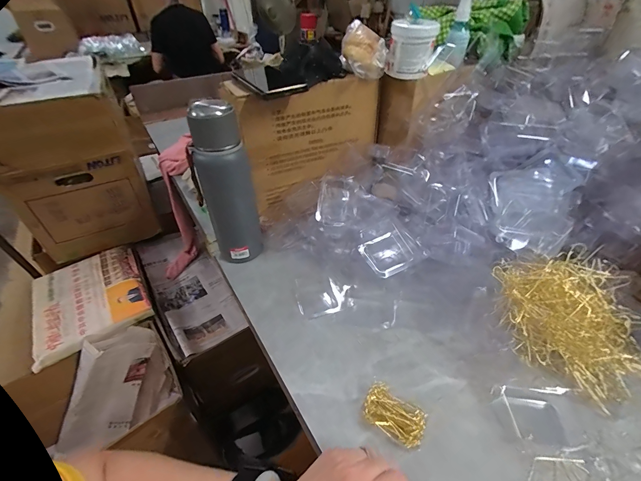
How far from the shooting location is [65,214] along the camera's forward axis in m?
0.942

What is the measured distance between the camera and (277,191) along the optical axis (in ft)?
2.090

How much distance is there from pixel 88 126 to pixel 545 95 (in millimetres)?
1111

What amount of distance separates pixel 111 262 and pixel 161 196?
0.516 metres

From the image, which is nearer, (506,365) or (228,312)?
(506,365)

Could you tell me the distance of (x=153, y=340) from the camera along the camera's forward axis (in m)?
0.880

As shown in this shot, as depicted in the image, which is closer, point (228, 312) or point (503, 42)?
point (503, 42)

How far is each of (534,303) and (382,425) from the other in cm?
25.5

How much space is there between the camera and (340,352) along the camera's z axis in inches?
17.34

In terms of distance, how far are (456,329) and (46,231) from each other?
1.180 metres

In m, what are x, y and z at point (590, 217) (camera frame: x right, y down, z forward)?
(0.476, -0.041, 0.539)

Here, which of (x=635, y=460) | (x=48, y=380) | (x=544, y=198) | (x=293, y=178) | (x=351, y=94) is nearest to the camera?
(x=635, y=460)

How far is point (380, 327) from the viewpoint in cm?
47.0

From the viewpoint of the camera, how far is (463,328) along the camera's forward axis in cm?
44.9

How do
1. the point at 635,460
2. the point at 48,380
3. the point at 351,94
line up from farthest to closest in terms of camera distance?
the point at 48,380 > the point at 351,94 > the point at 635,460

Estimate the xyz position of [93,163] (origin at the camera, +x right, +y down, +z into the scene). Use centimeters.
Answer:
(-66.8, -22.7, 89.8)

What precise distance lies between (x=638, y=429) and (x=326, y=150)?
0.608 metres

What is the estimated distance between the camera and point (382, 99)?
1.998 ft

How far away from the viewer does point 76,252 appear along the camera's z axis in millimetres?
1042

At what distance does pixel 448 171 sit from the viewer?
58.7 centimetres

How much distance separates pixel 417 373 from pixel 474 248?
0.203 metres

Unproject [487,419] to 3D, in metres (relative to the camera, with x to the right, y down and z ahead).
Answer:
(0.204, 0.218, 0.372)

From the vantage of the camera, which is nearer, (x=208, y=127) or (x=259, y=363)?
(x=208, y=127)
